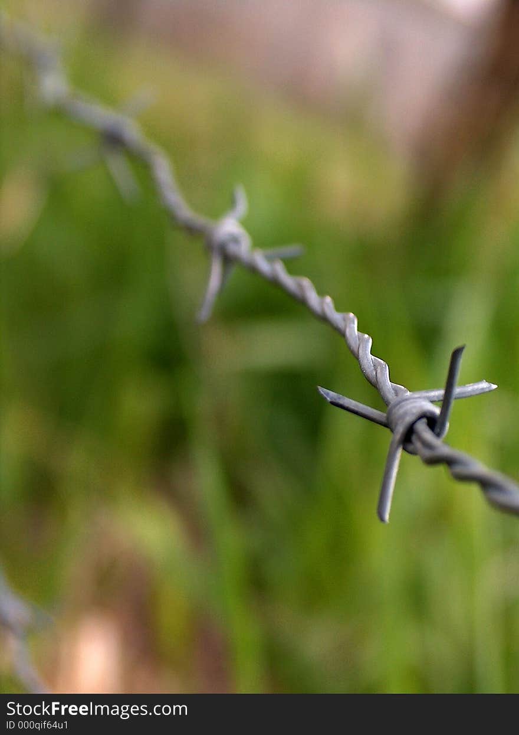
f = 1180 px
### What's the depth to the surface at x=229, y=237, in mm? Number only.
320

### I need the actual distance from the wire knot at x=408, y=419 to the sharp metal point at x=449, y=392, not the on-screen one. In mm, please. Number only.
13

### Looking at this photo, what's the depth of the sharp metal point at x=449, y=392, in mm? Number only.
207

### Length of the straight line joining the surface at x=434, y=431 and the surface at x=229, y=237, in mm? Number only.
118

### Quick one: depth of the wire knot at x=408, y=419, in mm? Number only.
217

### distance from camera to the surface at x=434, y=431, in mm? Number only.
219

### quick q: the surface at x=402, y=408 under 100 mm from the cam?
no

